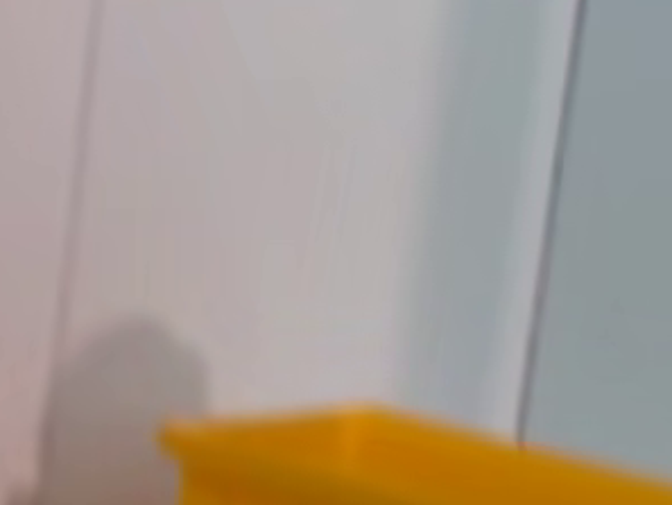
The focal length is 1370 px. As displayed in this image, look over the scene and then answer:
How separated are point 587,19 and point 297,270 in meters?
0.290

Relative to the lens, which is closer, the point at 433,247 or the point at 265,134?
the point at 265,134

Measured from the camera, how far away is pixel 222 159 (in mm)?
624

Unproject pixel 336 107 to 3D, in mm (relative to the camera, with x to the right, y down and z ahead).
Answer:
(0, -72, 686)

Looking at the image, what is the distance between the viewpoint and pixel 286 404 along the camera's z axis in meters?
0.691

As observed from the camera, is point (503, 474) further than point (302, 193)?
No

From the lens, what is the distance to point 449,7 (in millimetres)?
751

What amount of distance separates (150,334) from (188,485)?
4.39 inches

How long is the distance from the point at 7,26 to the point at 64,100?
0.039 m

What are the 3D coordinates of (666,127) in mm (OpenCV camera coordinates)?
(200, -76, 827)

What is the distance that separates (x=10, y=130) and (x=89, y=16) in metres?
0.058

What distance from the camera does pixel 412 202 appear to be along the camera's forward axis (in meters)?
0.752

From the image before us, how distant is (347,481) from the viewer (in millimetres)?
465

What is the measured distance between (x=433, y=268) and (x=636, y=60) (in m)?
0.190

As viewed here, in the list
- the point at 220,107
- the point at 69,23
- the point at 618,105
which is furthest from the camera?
the point at 618,105

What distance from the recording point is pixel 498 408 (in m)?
0.861

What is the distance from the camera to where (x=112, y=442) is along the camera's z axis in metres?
0.595

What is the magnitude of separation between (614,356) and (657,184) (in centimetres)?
10.9

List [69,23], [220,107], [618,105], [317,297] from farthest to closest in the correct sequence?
[618,105] > [317,297] > [220,107] > [69,23]

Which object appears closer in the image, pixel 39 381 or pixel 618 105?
pixel 39 381

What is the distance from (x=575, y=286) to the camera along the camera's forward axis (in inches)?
33.70

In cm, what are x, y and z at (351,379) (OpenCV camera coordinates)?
(0.8, 6.8, 73.2)

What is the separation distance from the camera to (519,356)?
2.857ft
